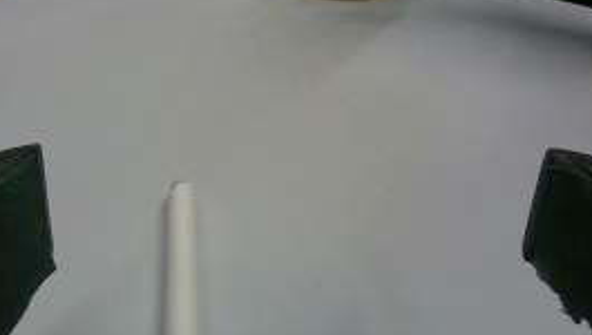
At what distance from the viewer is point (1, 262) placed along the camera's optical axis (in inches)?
2.85

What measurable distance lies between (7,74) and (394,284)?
0.893ft

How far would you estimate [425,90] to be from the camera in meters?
0.35

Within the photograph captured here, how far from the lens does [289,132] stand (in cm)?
28.7

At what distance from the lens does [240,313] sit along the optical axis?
184mm

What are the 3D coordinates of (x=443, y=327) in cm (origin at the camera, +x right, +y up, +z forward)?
(5.5, -6.0, 19.4)

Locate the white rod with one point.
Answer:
(179, 304)

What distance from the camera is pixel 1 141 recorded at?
0.25m

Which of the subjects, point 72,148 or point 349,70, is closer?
point 72,148

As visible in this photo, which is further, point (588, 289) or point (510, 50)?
point (510, 50)

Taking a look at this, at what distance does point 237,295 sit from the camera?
191 millimetres

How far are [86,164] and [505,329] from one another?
0.667 feet

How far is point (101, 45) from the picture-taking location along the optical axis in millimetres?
349

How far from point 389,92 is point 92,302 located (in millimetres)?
240

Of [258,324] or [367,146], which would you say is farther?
[367,146]

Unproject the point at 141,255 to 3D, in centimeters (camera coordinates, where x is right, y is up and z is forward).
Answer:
(-6.5, -3.7, 19.9)

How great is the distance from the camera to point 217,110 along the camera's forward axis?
297 millimetres

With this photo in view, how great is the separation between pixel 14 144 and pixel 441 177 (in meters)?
0.23
